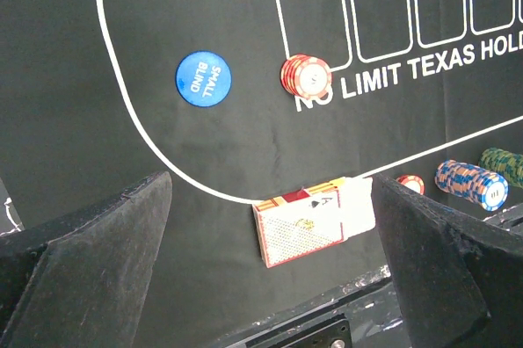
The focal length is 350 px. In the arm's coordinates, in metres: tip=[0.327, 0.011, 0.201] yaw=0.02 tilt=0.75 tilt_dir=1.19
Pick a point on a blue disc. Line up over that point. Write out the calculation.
Blue disc: at (204, 79)
Going straight down, the gripper lands at: (202, 122)
Gap right in the image: about 0.002 m
Gap up in the image: about 0.040 m
Image right, in the arm's axes = (cos(yaw), sin(yaw)) = (cos(0.02), sin(0.02)) = (1.000, 0.020)
Image up, in the arm's axes = (-sin(yaw), cos(yaw)) = (-0.020, 1.000)
Move = gap right * image right + gap up * image up = 0.002 * (1.000, 0.020) + 0.040 * (-0.020, 1.000) = (0.001, 0.040) m
Goal = tip + move = (0.327, 0.011) + (0.001, 0.040) = (0.328, 0.051) m
Length of the move = sqrt(0.001^2 + 0.040^2) = 0.040 m
Already lined up (within 0.02 m)? 0.040 >= 0.02, so no
